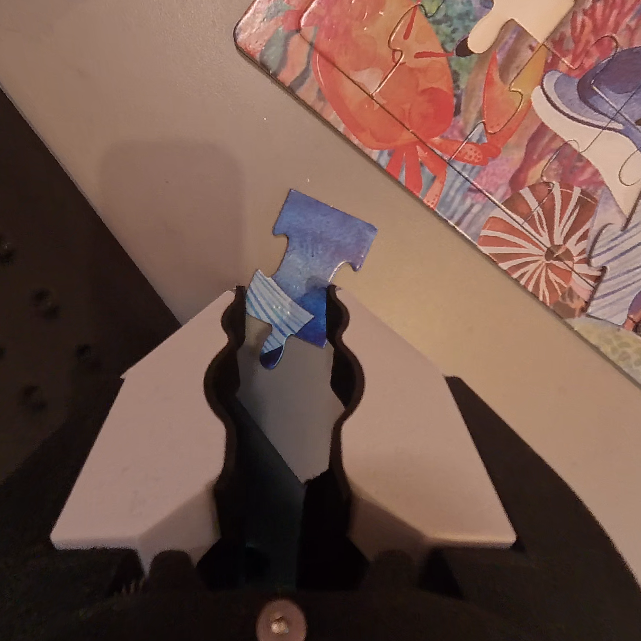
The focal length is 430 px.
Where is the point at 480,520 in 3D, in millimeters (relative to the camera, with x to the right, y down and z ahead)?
(24, 31, 67)

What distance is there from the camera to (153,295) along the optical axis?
14.8cm

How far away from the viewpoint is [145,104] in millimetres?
144

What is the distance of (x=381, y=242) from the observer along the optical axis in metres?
0.155

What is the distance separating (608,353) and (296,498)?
125 mm

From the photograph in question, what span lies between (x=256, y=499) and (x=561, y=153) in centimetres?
15.8

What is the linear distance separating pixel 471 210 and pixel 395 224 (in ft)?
0.087

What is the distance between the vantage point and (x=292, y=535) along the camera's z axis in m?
0.150

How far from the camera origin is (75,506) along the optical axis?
0.206 feet

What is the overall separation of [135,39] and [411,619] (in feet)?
0.572

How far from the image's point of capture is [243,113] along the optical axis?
0.482 feet

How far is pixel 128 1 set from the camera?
14.0 centimetres

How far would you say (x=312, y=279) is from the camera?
15.5cm

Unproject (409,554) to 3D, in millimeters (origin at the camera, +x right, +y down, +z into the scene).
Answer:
(13, 35, 64)

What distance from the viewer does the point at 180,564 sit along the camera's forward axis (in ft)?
0.184

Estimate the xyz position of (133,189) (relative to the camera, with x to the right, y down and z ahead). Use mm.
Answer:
(-67, -46, 147)
